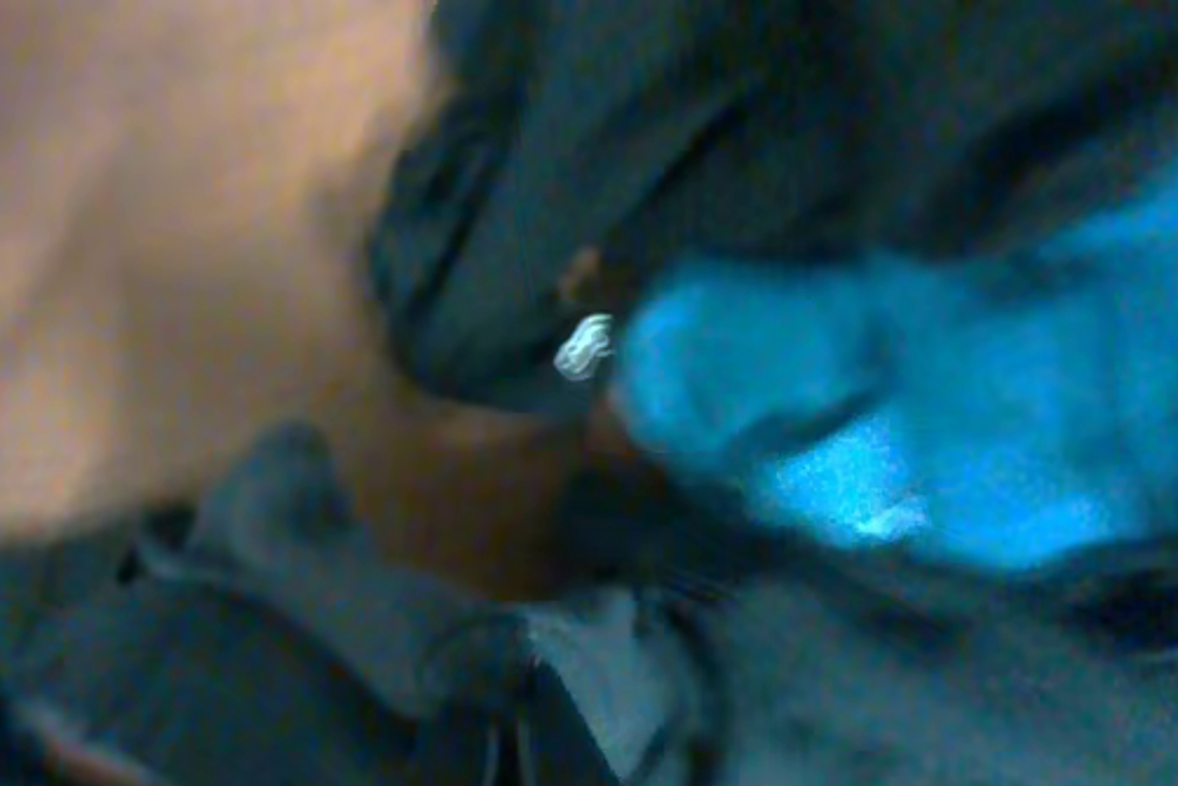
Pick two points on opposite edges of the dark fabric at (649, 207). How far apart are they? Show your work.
Real span: about 22.9 cm
Edge pixels: (386, 207), (1099, 207)
Span in the image = 1099 - 386 = 713 px
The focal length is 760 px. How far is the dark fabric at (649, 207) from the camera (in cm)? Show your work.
Depth = focal length * real span / span in the image = 760 * 22.9 / 713 = 24.4 cm
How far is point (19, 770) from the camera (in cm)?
32.5
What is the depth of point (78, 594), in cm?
32.9
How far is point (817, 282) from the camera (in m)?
0.262
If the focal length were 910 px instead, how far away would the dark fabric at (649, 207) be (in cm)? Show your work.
Depth = focal length * real span / span in the image = 910 * 22.9 / 713 = 29.2 cm
